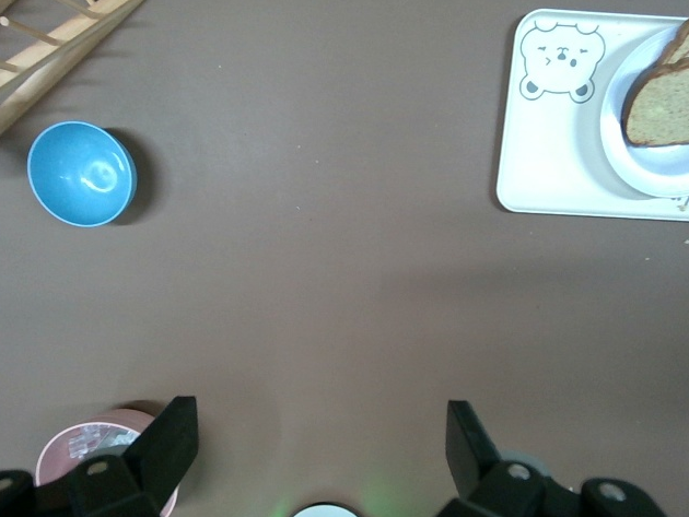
<question>The surface at (x=313, y=55) or the surface at (x=172, y=367): which one is farther away from the camera?</question>
<answer>The surface at (x=172, y=367).</answer>
<question>Need depth of the surface at (x=339, y=492) from the camera.</question>
<answer>~70.5 centimetres.</answer>
<question>What distance is the surface at (x=653, y=386) from the camera at?</question>
<answer>~66.3 centimetres.</answer>
<question>Depth-wise, the surface at (x=583, y=98) or the surface at (x=512, y=435): which comes first?</question>
<answer>The surface at (x=583, y=98).</answer>
<question>please estimate depth for the surface at (x=165, y=259)</question>
<answer>~62.8 centimetres.</answer>
